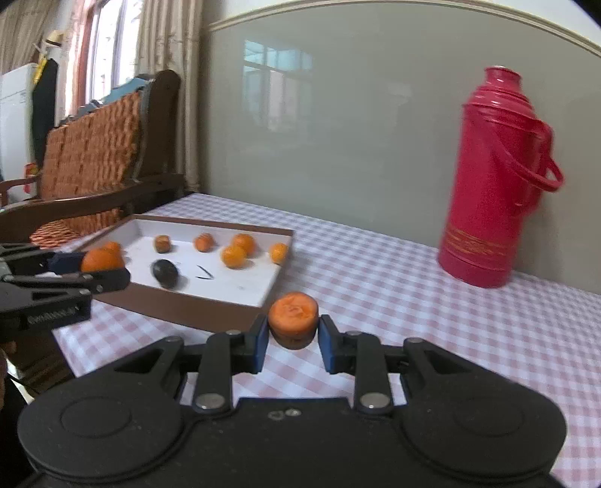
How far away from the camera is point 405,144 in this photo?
0.516m

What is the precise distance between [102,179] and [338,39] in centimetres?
82.1

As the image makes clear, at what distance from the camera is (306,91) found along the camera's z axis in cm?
58.1

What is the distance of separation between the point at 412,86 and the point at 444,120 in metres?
0.094

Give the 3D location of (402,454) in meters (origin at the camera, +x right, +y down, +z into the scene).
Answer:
(0.020, 0.037, 0.039)

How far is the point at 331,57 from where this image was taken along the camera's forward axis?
519 mm

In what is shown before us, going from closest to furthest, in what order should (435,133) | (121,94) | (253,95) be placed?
(435,133) → (253,95) → (121,94)

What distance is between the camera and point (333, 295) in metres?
0.371

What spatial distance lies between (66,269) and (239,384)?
189 mm

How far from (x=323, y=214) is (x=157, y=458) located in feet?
2.173

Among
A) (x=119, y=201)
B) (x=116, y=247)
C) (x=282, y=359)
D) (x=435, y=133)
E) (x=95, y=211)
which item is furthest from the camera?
(x=119, y=201)

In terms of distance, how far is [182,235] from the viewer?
48.3cm

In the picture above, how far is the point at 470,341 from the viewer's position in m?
0.281

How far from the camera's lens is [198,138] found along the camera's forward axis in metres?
0.806

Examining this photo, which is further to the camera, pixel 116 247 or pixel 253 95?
pixel 253 95

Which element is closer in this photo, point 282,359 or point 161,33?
point 282,359

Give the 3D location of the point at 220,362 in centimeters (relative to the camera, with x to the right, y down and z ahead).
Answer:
(-2.1, 3.1, 7.5)

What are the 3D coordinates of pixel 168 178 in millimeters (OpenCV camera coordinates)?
(-362, -219, 732)

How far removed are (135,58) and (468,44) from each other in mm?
1043

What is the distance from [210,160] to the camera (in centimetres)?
81.0

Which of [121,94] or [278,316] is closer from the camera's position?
[278,316]

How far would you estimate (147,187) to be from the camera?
26.58 inches

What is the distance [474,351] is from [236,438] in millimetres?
322
